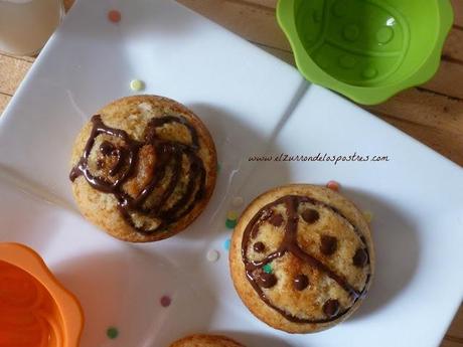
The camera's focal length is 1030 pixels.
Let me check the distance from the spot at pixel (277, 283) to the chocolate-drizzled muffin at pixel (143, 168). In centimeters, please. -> 8.0
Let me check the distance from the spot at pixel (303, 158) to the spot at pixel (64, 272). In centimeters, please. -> 12.8
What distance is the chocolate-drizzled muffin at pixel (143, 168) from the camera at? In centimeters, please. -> 46.5
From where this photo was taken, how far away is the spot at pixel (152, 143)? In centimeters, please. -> 46.6
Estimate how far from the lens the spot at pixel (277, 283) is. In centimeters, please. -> 46.5
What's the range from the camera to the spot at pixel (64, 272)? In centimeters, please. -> 49.8
